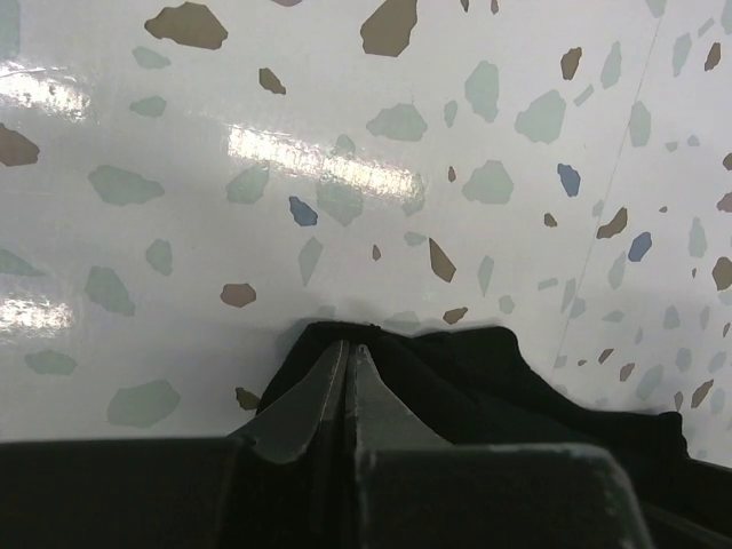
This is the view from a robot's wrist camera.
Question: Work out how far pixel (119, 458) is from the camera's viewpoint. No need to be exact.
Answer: around 3 centimetres

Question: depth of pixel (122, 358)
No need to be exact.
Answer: around 13 centimetres

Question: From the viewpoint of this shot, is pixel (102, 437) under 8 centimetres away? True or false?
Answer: false

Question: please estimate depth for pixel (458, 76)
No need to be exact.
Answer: around 15 centimetres

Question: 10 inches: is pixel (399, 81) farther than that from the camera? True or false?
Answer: false

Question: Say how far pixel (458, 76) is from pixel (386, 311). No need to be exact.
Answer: around 8 centimetres

